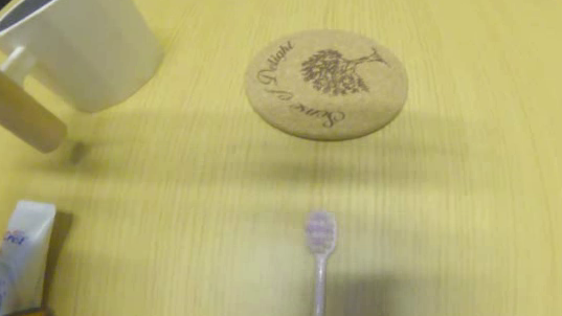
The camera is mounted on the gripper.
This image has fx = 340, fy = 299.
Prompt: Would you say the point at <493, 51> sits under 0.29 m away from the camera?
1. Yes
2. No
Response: 1

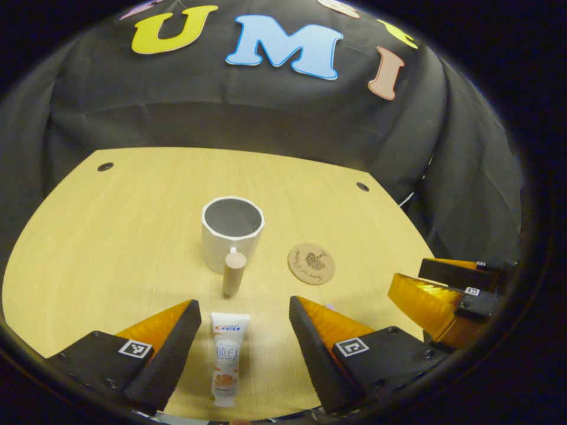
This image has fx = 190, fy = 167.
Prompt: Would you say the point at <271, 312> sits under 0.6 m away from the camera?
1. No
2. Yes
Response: 2

